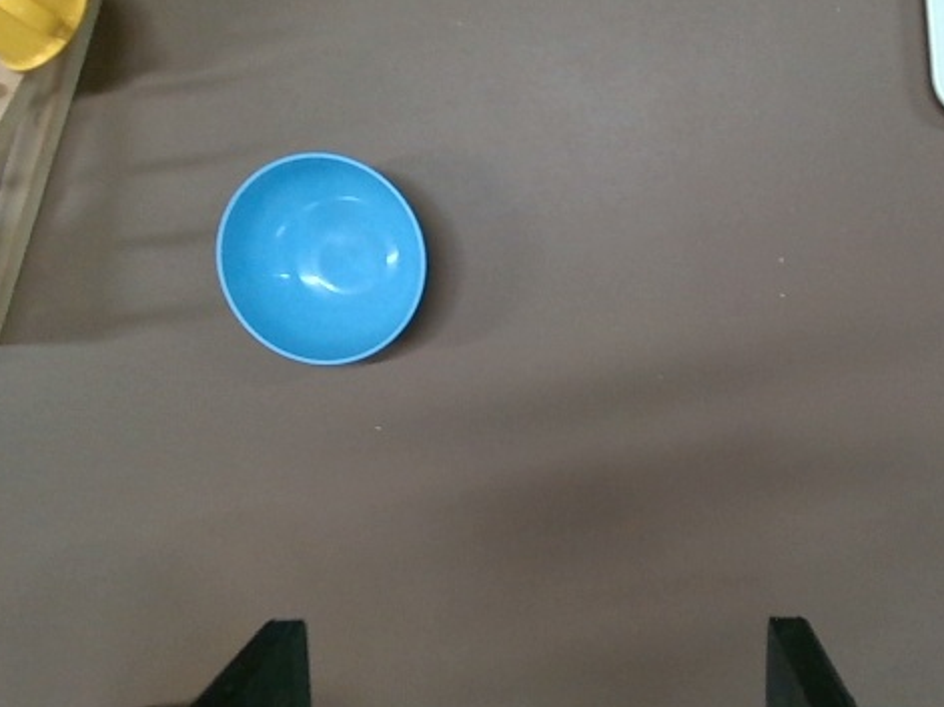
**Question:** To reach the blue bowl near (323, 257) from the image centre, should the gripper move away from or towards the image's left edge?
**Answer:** Towards

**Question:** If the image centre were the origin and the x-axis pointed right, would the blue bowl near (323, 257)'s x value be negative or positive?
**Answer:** Negative

